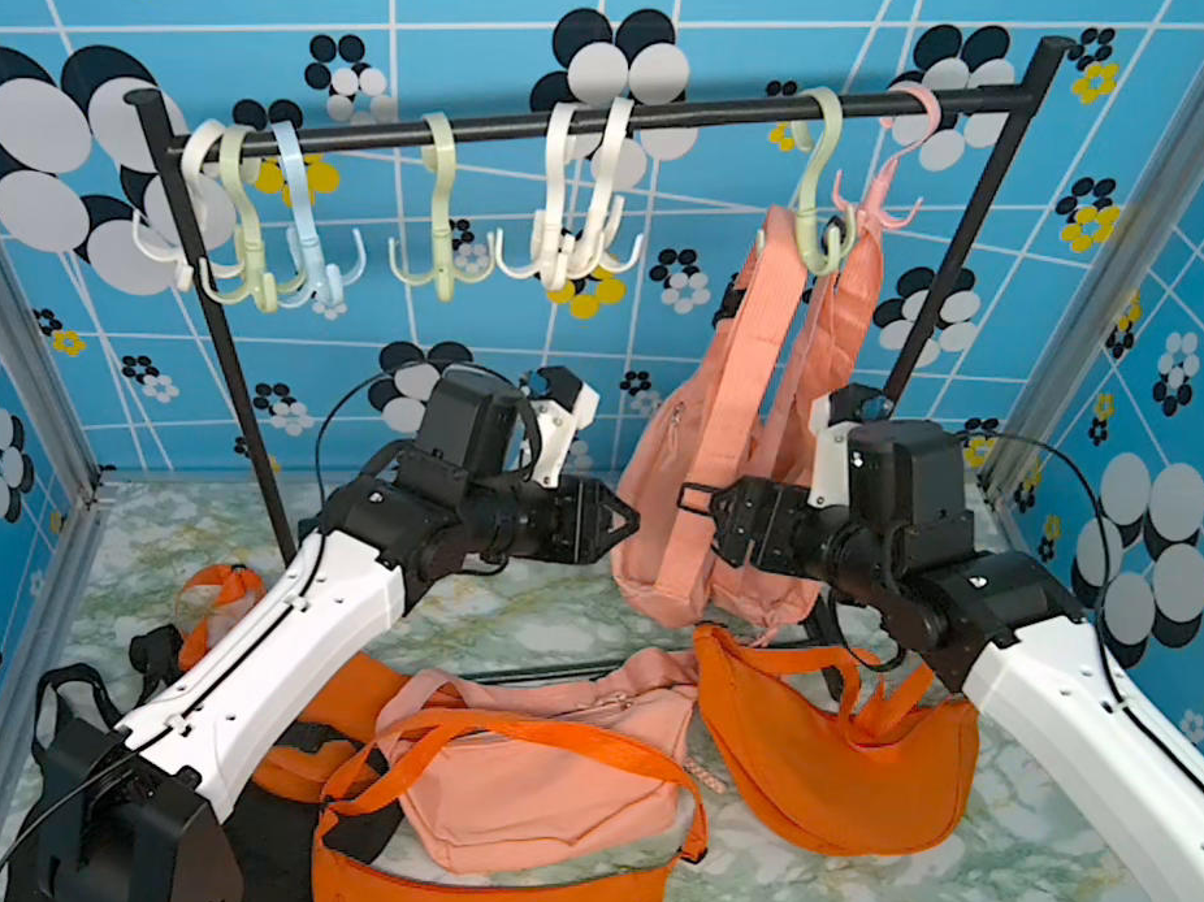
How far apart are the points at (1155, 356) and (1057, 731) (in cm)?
69.3
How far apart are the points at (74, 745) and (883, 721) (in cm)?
78.6
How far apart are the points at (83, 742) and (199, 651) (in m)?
0.57
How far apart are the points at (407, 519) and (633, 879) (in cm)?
46.5
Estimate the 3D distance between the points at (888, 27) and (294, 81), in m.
0.55
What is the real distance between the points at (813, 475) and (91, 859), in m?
0.54
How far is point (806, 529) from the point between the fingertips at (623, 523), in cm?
15.3
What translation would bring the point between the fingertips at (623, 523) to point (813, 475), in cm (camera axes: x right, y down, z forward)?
12.8, -3.2, -8.6
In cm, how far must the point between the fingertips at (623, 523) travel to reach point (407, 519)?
25.8
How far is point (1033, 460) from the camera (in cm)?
119.6
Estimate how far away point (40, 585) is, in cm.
117.6
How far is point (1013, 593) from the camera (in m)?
0.55
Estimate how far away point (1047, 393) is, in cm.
113.2
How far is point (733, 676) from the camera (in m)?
0.94
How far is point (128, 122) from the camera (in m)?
0.62
